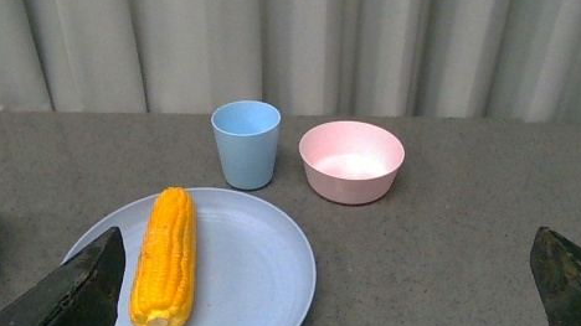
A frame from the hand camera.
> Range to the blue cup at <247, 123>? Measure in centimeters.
58.9 centimeters
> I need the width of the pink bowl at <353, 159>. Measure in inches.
4.4 inches
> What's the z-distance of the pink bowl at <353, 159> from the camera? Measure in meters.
0.615 meters
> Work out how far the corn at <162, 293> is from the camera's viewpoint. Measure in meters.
0.380 meters
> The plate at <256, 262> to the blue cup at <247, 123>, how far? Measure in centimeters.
18.1 centimeters
